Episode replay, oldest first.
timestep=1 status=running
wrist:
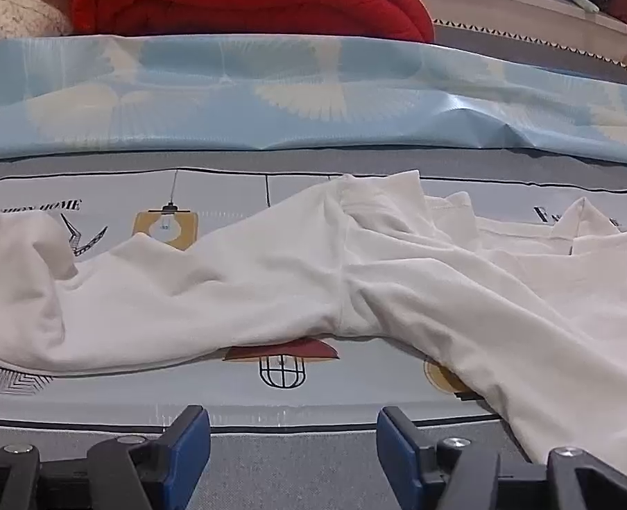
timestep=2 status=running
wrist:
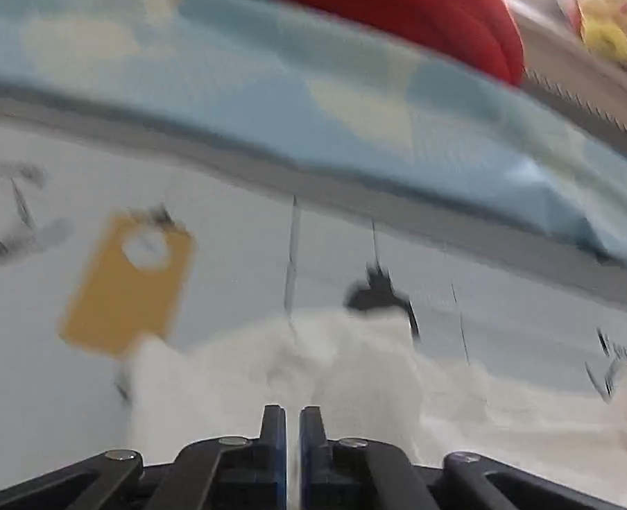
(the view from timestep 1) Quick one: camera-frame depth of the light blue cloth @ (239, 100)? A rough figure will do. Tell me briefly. Looks like 0.64 m.
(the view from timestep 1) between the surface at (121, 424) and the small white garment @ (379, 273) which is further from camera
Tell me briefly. The small white garment @ (379, 273), it's more distant.
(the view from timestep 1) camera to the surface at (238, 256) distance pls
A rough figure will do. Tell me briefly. It's about 0.43 m away.
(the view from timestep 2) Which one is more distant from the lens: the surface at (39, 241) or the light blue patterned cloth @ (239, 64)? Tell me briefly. The light blue patterned cloth @ (239, 64), it's more distant.
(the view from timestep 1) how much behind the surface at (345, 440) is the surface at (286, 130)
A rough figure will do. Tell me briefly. 0.31 m, approximately.
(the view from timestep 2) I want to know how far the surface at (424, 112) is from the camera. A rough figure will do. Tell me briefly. 0.58 m, roughly.
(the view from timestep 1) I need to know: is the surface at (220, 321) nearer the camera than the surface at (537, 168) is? yes
